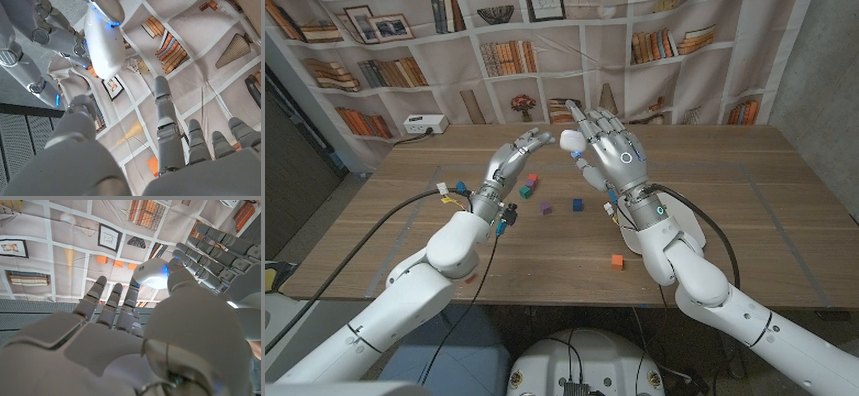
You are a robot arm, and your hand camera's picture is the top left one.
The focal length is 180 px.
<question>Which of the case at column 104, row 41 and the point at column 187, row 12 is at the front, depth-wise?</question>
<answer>the case at column 104, row 41</answer>
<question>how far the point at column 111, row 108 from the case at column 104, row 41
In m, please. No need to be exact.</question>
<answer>0.67 m</answer>
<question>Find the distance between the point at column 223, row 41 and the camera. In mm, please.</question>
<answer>598 mm</answer>
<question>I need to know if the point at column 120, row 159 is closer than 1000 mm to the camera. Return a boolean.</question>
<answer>true</answer>
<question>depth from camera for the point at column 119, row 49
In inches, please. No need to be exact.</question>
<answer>7 in</answer>
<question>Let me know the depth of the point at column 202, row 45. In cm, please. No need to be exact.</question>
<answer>65 cm</answer>
